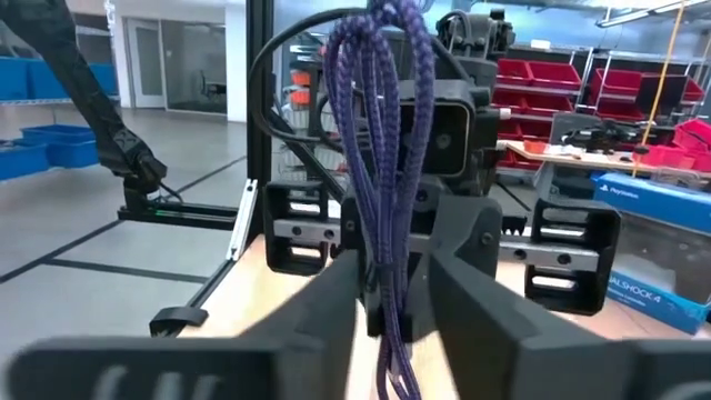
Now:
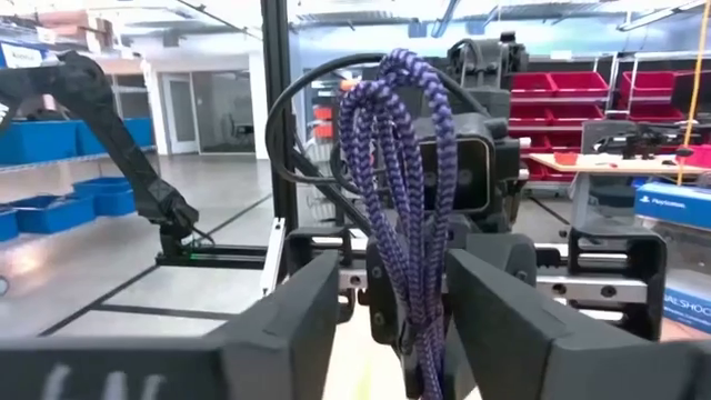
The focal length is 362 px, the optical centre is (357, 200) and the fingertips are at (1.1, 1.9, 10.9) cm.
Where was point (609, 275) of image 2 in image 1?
[567, 244]
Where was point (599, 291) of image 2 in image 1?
[556, 258]
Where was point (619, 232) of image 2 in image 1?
[581, 205]
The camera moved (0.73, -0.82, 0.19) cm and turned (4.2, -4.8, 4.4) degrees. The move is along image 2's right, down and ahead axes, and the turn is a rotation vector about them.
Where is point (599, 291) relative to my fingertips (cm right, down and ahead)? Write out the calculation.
In image 1: (556, 258)
Lens distortion: small
Without the rotation = (556, 258) rotated by (-4.2, 4.8, -4.4) degrees = (606, 272)
Shift in y = 272 - 291 = -19 px
Pixels from centre = 272 - 200 = 72 px
Depth = (focal length × move down - pixels from centre × move ahead) / shift = (362 × (-0.82) - 72 × 0.19) / (-19) = (-296.84 - 13.68) / (-19) = -310.52 / (-19) = 16.3 cm
Right of the camera ≈ 11.0 cm
Down from the camera ≈ 4.2 cm
From the fingertips = (right, down, depth) - fingertips = (11.0, 4.2, 16.3) - (1.1, 1.9, 10.9) = (9.9, 2.3, 5.4) cm
Between the fingers? no
